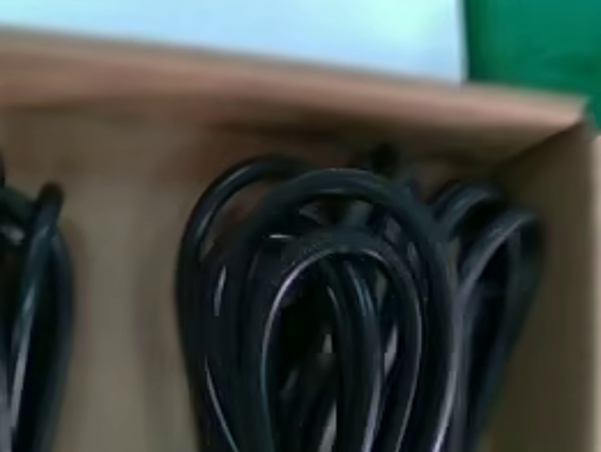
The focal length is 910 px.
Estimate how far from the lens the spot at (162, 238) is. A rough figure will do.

267 mm.

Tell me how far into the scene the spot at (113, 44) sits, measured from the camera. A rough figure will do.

225 mm.

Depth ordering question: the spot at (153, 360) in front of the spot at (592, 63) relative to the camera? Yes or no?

Yes.

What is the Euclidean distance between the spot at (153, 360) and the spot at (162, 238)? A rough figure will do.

36 mm.

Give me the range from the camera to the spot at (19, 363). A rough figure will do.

216 mm.

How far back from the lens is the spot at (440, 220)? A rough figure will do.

253 mm.

